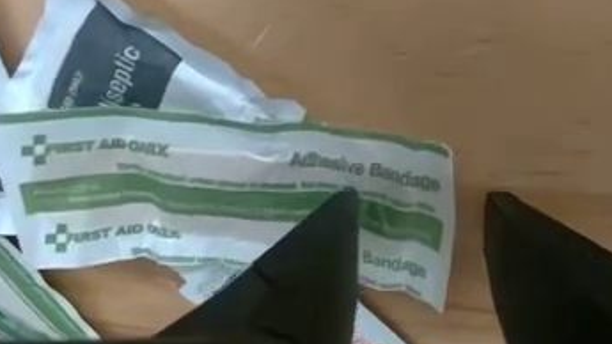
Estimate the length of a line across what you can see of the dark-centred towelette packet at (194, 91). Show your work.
Physical size: about 5.1 cm
Opposite edges: (33, 36), (283, 122)
Size in pixels = sqrt((283 - 33)^2 + (122 - 36)^2) = 264 px
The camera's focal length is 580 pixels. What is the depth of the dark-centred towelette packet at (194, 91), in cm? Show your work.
Depth = focal length * physical size / size in pixels = 580 * 5.1 / 264 = 11.2 cm
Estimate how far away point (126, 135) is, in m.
0.116
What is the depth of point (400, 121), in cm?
10.5
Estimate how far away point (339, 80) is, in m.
0.104
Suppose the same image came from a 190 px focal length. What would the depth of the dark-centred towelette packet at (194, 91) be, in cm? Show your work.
Depth = focal length * physical size / size in pixels = 190 * 5.1 / 264 = 3.7 cm
